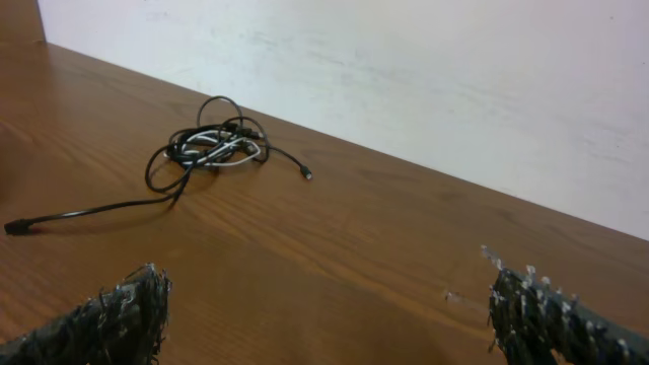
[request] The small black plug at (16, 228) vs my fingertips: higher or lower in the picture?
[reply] higher
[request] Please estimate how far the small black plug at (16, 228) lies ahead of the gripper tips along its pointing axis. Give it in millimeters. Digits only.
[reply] 189
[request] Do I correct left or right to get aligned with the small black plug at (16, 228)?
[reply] left
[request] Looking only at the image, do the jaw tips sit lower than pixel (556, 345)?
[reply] no
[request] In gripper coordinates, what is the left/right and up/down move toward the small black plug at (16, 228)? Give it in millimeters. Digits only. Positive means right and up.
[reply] [-291, -99]
